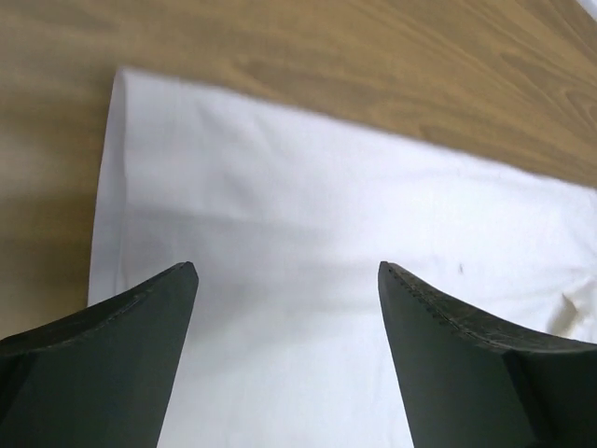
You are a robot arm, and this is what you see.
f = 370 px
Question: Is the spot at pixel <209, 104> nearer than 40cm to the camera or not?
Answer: yep

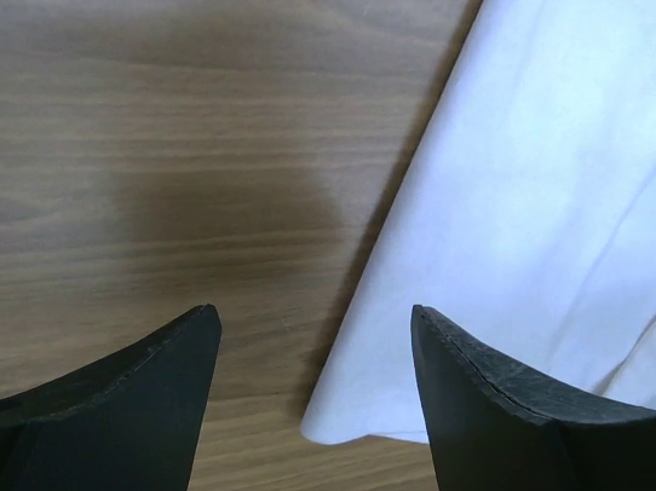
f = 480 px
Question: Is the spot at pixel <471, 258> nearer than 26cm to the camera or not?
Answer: yep

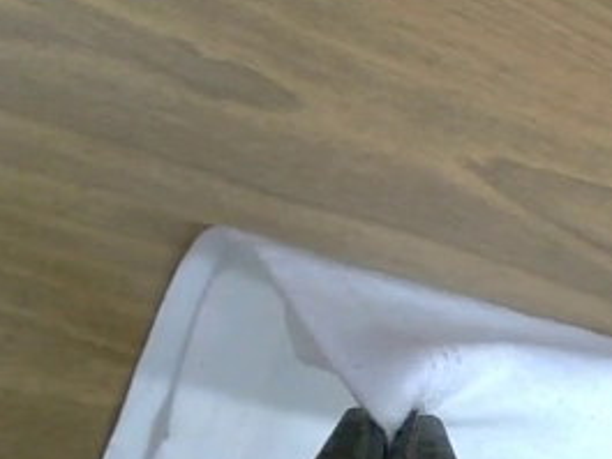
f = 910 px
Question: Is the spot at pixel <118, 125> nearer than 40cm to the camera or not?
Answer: yep

